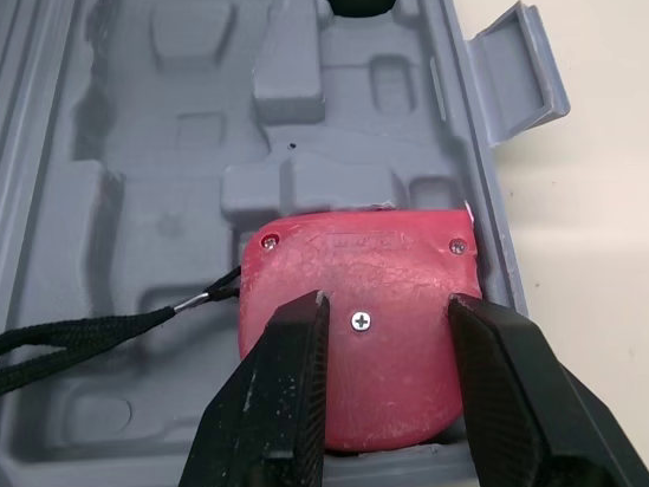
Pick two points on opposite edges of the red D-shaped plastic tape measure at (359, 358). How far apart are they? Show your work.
Actual size: about 5.4 cm
Endpoints: (359, 212), (359, 450)
Size in pixels = 450 - 212 = 238 px
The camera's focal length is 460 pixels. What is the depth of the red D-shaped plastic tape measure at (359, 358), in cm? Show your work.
Depth = focal length * actual size / size in pixels = 460 * 5.4 / 238 = 10.4 cm
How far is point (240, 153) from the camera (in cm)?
13.8
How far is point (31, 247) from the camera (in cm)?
10.9
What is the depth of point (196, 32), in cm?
15.1
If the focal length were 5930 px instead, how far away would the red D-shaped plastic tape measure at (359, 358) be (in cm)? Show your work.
Depth = focal length * actual size / size in pixels = 5930 * 5.4 / 238 = 134.5 cm
